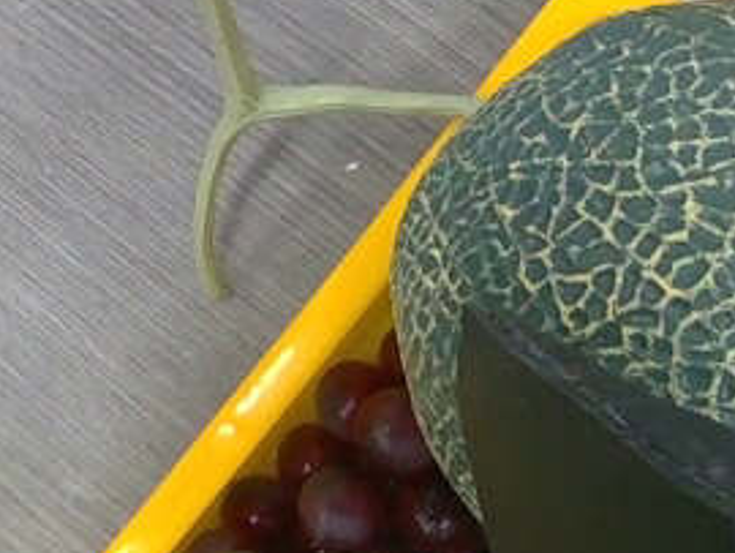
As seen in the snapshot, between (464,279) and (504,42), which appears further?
(504,42)

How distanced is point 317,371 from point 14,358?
0.11 meters

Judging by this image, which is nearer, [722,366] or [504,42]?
[722,366]

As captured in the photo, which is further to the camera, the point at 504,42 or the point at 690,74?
the point at 504,42

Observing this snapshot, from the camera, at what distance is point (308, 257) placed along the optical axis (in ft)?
1.03

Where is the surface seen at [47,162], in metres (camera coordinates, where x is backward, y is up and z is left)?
(-0.312, 0.034, 0.097)

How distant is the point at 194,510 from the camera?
9.64 inches

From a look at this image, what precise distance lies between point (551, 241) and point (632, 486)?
84 millimetres

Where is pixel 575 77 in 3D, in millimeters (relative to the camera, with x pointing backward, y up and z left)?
(-194, 35, -36)

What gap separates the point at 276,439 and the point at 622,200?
0.12m

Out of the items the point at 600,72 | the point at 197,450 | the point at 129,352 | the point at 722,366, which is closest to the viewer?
the point at 722,366

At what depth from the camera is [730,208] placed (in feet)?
0.56

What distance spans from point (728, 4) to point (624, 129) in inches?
1.48

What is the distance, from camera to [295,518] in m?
0.26

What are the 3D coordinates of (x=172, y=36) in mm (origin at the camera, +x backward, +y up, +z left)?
(-317, 73, 59)

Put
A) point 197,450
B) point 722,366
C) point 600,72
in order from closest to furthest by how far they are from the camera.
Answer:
point 722,366 → point 600,72 → point 197,450

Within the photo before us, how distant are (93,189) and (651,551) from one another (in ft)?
0.80

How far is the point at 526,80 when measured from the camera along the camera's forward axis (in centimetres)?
20.4

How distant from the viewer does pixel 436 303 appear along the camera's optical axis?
0.20 meters

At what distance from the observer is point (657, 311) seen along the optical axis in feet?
0.56

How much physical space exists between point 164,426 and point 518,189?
0.16m

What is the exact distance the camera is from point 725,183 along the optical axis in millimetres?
173

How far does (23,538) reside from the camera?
302 millimetres
